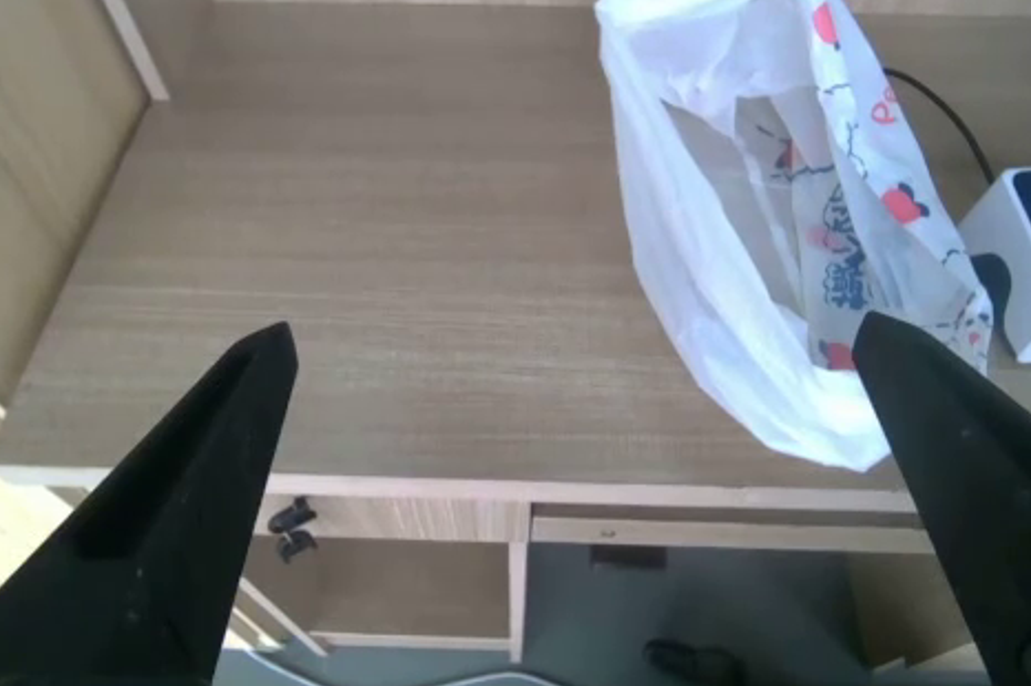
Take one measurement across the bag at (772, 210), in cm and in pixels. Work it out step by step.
Physical size ≈ 19.6 cm
Opposite edges: (638, 273), (916, 145)
Size in pixels = √((916 − 638)² + (273 − 145)²) = 306 px
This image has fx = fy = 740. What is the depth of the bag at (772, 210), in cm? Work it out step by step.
Depth = focal length × physical size ÷ size in pixels = 740 × 19.6 ÷ 306 = 47.4 cm
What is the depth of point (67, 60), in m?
0.489
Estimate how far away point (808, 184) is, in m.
0.519
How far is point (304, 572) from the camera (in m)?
0.896
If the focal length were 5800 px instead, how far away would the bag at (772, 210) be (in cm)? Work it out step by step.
Depth = focal length × physical size ÷ size in pixels = 5800 × 19.6 ÷ 306 = 371.5 cm
